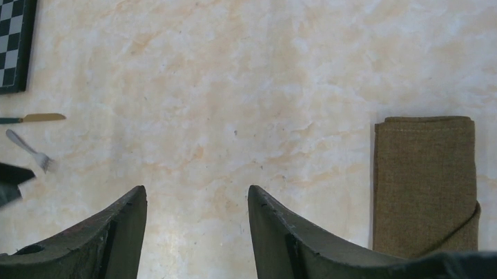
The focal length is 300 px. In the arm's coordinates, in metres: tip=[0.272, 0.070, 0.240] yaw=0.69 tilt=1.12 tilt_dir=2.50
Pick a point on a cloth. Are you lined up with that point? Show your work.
Cloth: pixel (427, 209)
Going straight down, the gripper lands at: (281, 201)
Offset right in the picture ≈ 0.140 m
Offset up in the picture ≈ -0.009 m
Picture right, in the arm's axes = (cos(yaw), sin(yaw)) = (cos(0.69), sin(0.69)) = (0.771, 0.637)
Picture up, in the arm's axes = (-sin(yaw), cos(yaw)) = (-0.637, 0.771)
Move = offset right × picture right + offset up × picture up = 0.140 × (0.771, 0.637) + (-0.009) × (-0.637, 0.771) = (0.114, 0.082) m
Goal = tip + move = (0.272, 0.070) + (0.114, 0.082) = (0.386, 0.152) m
Distance to move = √(0.114² + 0.082²) = 0.140 m
Lined up (within 0.02 m)? 0.140 ≥ 0.02, so no
